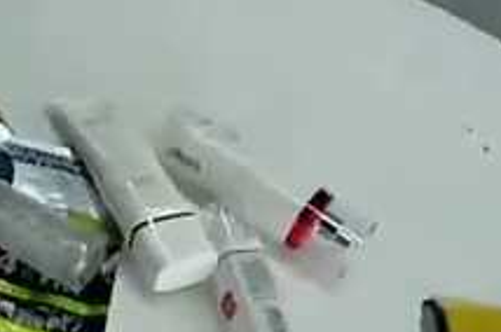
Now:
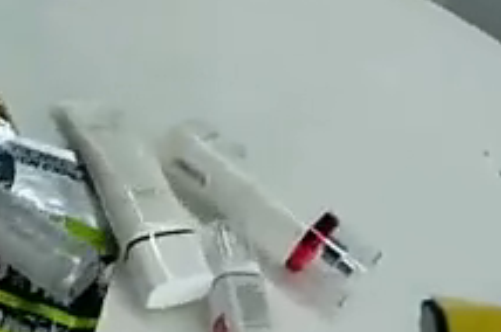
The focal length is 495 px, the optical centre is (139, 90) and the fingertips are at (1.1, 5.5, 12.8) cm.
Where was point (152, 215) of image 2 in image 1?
[151, 202]
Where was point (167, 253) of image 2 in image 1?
[168, 237]
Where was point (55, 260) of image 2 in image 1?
[62, 250]
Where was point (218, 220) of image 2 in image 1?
[216, 203]
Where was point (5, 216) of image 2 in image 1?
[11, 209]
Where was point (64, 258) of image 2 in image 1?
[71, 247]
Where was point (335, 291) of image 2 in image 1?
[334, 264]
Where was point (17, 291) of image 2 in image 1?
[27, 283]
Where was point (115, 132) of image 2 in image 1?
[109, 125]
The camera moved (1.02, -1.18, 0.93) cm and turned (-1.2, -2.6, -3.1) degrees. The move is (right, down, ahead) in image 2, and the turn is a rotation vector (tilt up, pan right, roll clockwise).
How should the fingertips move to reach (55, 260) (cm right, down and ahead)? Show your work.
In image 1: (62, 250)
Lens distortion: too large to triangulate
Estimated depth ≈ 23.5 cm
Right of the camera ≈ -4.2 cm
Down from the camera ≈ 8.5 cm
Offset = (right, down, depth) - fingertips = (-4.2, 8.5, 23.5) - (1.1, 5.5, 12.8) = (-5.3, 3.0, 10.7) cm
Between the fingers? no
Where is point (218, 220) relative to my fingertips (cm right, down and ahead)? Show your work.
In image 1: (216, 203)
Lens distortion: too large to triangulate
Estimated depth ≈ 31.4 cm
Right of the camera ≈ 5.2 cm
Down from the camera ≈ 8.6 cm
Offset = (right, down, depth) - fingertips = (5.2, 8.6, 31.4) - (1.1, 5.5, 12.8) = (4.1, 3.1, 18.6) cm
Between the fingers? no
